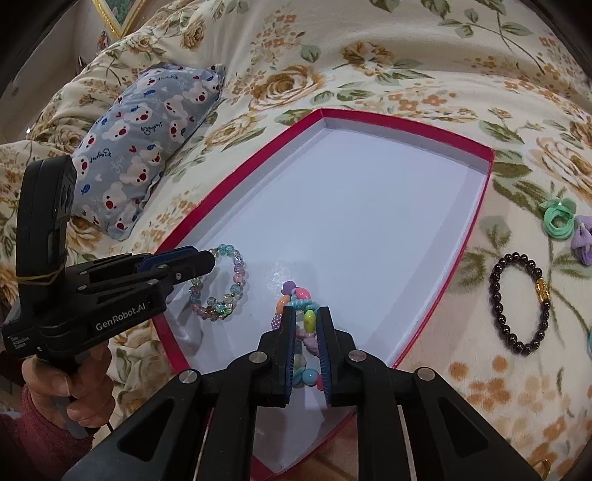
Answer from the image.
**Question:** delta depth the pillow seen at (x=147, y=121) vs the beads seen at (x=289, y=288) in cm? Number only.
**Answer:** 23.8

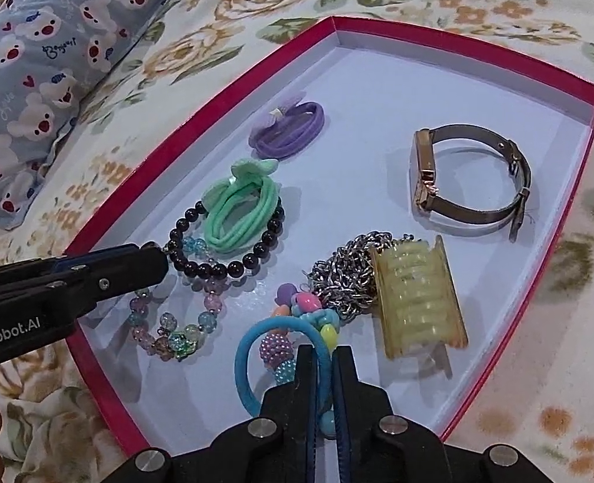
**Question:** delta depth the blue bear-print pillow seen at (x=56, y=42) vs point (x=277, y=427) in cm? Number only.
**Answer:** 32.2

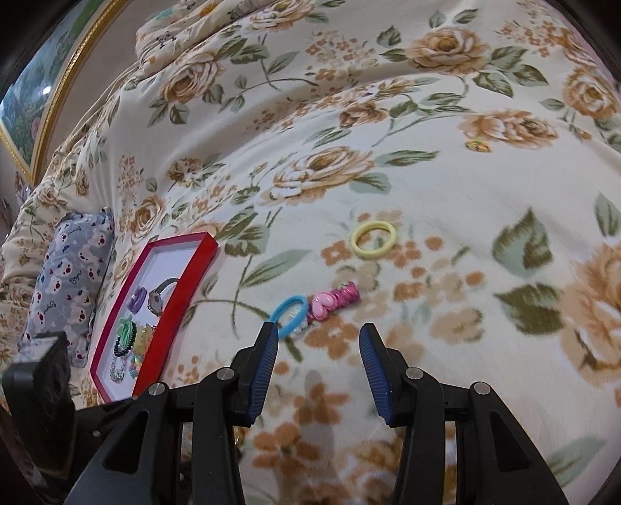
**Question:** delta depth the tray seen at (x=177, y=295) vs point (x=472, y=158) in cm? Number only.
**Answer:** 6.4

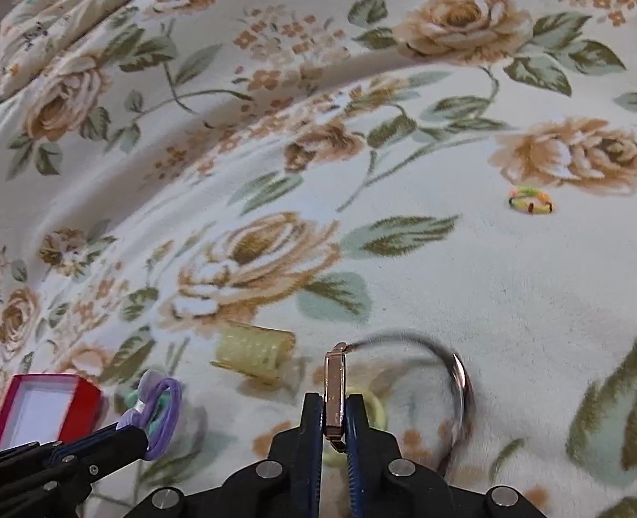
**Question:** delta depth point (x=391, y=139) vs the watch seen at (x=334, y=394) in cm? Number only.
**Answer:** 19.0

